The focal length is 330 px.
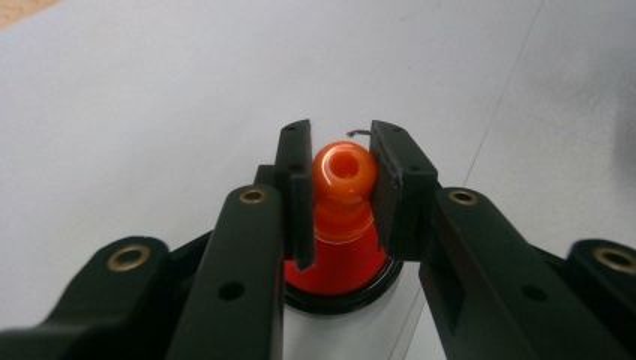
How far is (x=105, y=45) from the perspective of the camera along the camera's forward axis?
0.21 metres

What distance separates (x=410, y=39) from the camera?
22.9cm

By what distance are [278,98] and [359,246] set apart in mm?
103

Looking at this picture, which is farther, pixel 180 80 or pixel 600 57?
pixel 600 57

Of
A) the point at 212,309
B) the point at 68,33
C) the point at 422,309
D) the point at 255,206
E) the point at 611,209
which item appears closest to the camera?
the point at 212,309

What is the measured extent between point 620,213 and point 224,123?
21.1 centimetres

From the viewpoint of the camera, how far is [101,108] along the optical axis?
179 mm

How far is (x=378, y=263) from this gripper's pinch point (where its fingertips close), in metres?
0.05

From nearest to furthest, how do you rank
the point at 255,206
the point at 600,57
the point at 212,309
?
the point at 212,309, the point at 255,206, the point at 600,57

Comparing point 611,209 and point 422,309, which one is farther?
point 611,209

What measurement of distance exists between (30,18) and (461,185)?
11.41 inches

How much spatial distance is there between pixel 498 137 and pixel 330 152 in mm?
131

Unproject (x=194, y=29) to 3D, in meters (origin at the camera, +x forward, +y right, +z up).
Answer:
(0.221, -0.084, 0.103)

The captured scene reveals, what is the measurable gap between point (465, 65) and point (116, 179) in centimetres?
22.0

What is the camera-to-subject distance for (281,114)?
18.5 centimetres

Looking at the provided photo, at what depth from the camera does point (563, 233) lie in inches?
6.14

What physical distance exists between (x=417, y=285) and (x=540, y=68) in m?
0.18

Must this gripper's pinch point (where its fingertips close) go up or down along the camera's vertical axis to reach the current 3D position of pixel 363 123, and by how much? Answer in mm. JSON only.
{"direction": "up", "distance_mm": 27}

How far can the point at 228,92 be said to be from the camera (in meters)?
0.19

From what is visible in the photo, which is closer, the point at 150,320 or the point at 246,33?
the point at 150,320

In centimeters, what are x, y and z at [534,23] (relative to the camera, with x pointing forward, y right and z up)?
(24.9, 16.7, 12.1)

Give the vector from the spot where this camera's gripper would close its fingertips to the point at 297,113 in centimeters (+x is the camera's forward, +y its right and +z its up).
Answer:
(7.9, -1.6, 3.4)

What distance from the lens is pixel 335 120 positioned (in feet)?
0.61

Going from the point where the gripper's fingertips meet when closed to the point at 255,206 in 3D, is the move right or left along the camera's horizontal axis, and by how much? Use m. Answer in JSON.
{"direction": "left", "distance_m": 0.018}

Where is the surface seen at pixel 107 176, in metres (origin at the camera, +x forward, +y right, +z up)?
(0.157, -0.103, 0.002)

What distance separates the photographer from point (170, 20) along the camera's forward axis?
0.735 feet

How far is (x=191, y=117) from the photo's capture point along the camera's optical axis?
180 millimetres
